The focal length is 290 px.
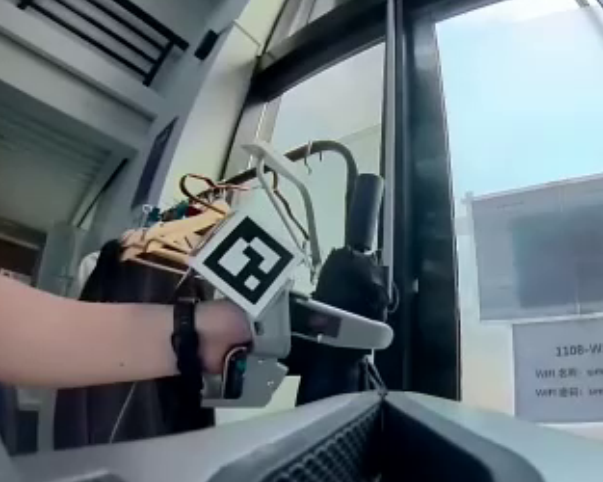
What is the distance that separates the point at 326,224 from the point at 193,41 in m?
2.570

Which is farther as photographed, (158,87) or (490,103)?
(158,87)

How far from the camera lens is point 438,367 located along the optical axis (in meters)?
0.554

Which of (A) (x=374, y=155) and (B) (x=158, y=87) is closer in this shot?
(A) (x=374, y=155)

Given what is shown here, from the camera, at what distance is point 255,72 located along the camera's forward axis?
1.562 metres

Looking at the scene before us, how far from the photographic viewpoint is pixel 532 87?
22.08 inches

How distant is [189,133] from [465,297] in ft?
4.223

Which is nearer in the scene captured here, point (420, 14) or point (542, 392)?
point (542, 392)

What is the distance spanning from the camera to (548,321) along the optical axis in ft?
1.387

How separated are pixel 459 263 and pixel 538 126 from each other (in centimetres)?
40.8

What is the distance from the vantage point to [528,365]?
42.6 cm

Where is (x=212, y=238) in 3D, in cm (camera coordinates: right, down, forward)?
(-6.8, -0.2, 23.0)

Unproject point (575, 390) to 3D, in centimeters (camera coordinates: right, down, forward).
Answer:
(48.7, 29.1, 34.9)

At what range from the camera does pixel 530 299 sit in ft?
1.504

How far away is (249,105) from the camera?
1509 mm

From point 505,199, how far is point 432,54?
61.7cm

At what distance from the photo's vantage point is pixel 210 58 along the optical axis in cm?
146.8

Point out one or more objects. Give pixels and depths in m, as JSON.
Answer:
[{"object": "umbrella", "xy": [345, 284], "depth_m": 0.283}]
